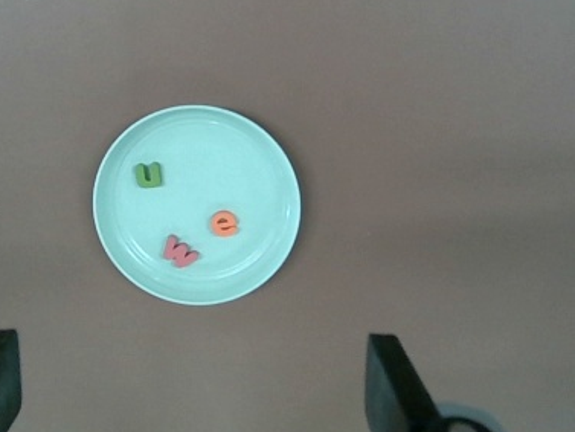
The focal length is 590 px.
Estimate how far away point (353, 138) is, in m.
0.567
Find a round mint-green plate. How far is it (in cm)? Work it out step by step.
Position in the image: (218, 159)
Endpoints: (93, 205), (299, 205)
Apparent size = 299 - 93 = 206 px
Real size ≈ 19.8 cm
Distance from the camera = focal length × real size / apparent size = 590 × 19.8 / 206 = 56.7 cm
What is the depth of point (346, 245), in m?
0.587
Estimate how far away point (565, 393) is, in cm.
60.2
